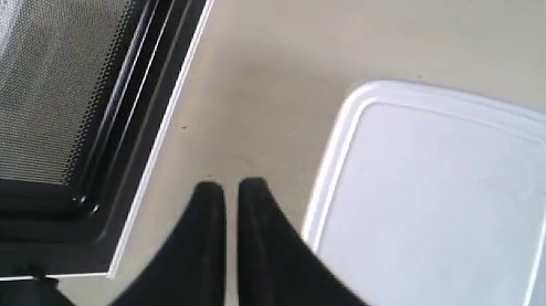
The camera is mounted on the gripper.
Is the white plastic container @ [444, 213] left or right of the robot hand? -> right
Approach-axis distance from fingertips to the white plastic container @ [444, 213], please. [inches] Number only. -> 5.5
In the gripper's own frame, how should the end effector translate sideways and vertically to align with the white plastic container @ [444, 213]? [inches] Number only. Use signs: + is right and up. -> (4.6, -3.8)
